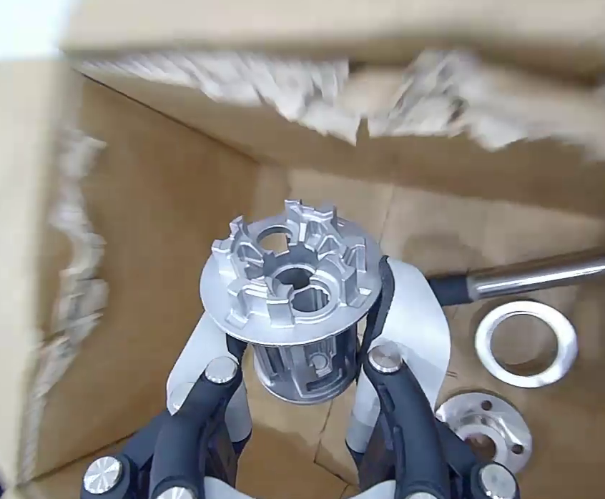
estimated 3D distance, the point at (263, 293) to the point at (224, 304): 3.0 centimeters
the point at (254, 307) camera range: 25.0 centimeters
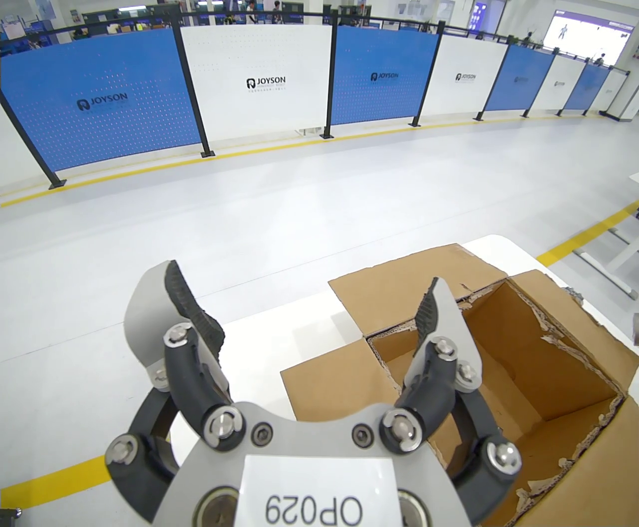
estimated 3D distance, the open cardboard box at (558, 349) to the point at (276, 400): 46.8 centimeters
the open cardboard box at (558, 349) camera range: 34.6 centimeters
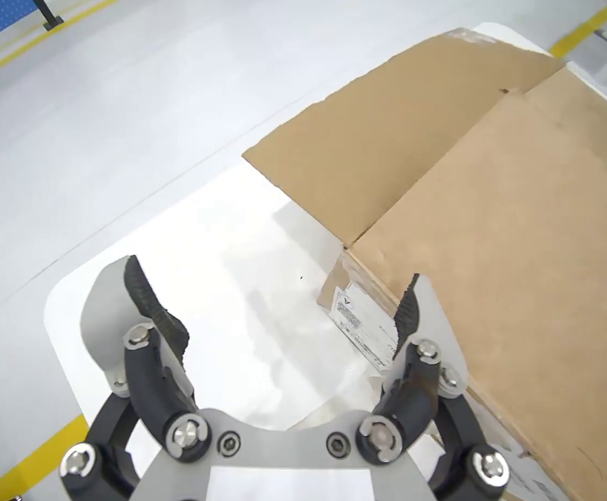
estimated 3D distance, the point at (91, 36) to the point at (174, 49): 65.6 centimeters
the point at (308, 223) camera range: 34.8 centimeters
